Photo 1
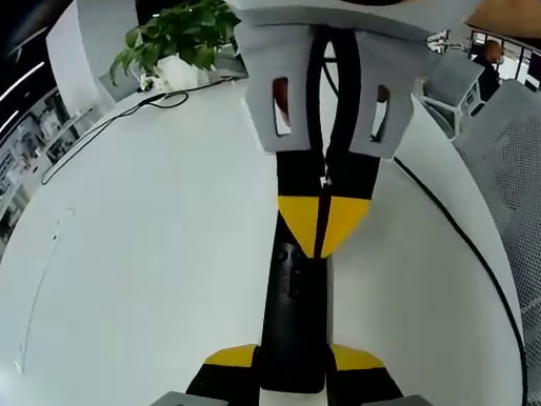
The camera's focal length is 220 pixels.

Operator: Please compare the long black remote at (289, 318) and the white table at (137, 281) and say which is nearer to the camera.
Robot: long black remote
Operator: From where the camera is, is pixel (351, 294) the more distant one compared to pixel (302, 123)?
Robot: yes
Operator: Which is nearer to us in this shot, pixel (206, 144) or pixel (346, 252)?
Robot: pixel (346, 252)
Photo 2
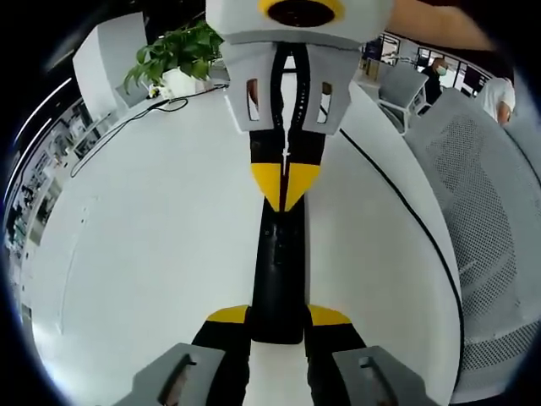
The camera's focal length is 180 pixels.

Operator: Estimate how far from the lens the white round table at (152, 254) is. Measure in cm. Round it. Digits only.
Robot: 15
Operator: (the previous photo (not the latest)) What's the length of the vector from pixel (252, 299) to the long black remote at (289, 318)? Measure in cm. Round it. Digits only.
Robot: 3
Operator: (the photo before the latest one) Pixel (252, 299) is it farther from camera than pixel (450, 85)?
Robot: no
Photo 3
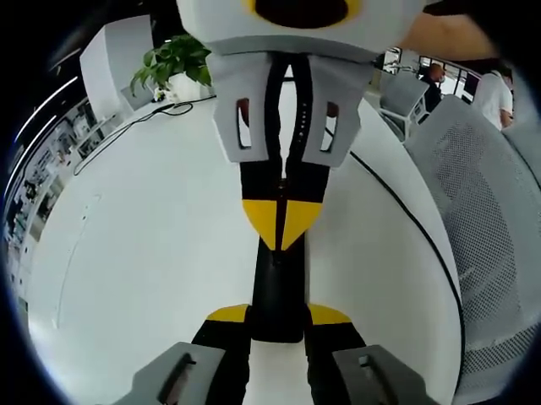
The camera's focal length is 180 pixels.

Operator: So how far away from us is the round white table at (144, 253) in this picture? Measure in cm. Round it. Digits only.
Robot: 15
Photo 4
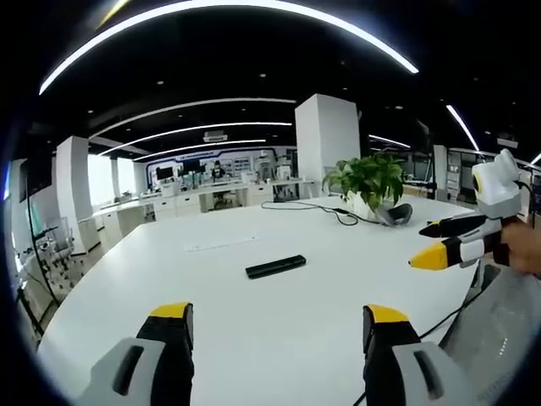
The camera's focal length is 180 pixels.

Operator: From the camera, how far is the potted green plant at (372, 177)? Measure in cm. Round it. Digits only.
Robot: 65
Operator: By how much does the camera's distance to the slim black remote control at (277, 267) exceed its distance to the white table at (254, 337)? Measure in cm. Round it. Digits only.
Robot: 19
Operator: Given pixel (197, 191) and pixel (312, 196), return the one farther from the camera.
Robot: pixel (312, 196)
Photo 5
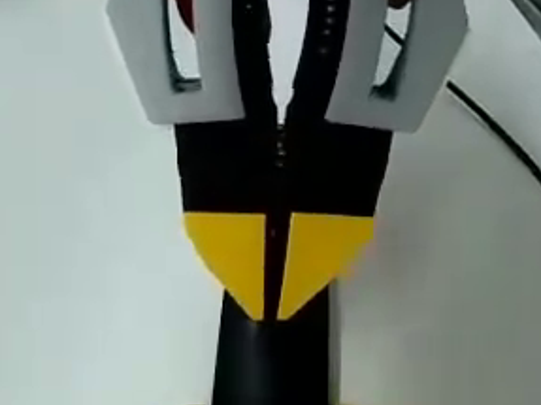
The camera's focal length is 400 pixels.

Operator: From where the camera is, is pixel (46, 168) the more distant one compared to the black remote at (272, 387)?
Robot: yes
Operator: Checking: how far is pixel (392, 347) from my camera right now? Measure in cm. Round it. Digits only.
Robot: 14
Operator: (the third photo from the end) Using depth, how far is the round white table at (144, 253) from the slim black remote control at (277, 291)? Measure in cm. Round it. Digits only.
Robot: 15
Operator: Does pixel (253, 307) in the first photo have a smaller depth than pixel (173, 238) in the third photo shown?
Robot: yes
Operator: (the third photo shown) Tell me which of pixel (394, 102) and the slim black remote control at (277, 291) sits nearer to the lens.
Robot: slim black remote control at (277, 291)
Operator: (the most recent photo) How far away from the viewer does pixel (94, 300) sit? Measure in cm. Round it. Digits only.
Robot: 15
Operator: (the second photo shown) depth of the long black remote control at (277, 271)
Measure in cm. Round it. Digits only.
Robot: 12
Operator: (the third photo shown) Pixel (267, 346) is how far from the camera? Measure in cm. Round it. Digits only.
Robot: 11
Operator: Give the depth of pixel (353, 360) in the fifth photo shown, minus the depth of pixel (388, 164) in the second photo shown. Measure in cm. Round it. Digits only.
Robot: -7
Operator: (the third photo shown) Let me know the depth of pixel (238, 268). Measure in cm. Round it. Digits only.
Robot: 15
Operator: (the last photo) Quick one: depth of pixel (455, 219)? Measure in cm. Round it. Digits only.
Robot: 17
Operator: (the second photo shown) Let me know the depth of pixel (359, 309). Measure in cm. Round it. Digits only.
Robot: 12
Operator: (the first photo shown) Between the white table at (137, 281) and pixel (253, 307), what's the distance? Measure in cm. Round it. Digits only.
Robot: 11
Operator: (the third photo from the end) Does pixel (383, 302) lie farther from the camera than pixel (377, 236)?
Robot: no
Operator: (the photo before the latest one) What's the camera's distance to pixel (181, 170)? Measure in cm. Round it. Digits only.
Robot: 429
